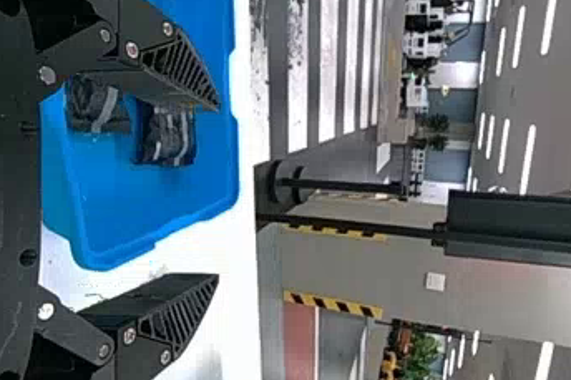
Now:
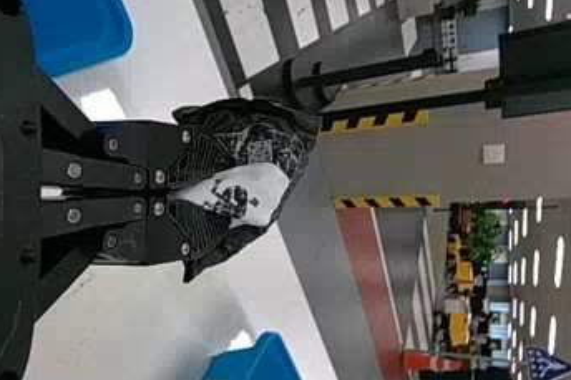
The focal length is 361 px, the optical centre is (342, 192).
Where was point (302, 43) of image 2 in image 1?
[291, 149]
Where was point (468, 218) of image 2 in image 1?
[408, 337]
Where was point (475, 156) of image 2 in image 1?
[419, 280]
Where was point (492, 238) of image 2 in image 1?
[427, 363]
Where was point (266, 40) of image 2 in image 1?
[263, 142]
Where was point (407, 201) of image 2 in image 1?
[352, 308]
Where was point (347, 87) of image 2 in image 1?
[320, 192]
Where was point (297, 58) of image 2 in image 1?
[284, 161]
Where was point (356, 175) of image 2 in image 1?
[310, 273]
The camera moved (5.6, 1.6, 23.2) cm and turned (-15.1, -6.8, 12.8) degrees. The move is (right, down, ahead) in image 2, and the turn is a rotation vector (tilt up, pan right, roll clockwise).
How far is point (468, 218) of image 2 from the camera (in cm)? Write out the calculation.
In image 1: (408, 337)
Lens distortion: small
Without the rotation = (408, 337) rotated by (15.1, 6.8, -12.8) degrees = (467, 217)
Shift in x = 467 − 468 = -1 px, too small to triangulate
Estimated depth ≈ 1028.8 cm
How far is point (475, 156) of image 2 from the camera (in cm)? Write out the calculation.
In image 1: (419, 280)
Lens distortion: small
Without the rotation = (419, 280) rotated by (15.1, 6.8, -12.8) degrees = (470, 161)
Shift in x = 470 − 475 = -5 px, too small to triangulate
Estimated depth ≈ 229.9 cm
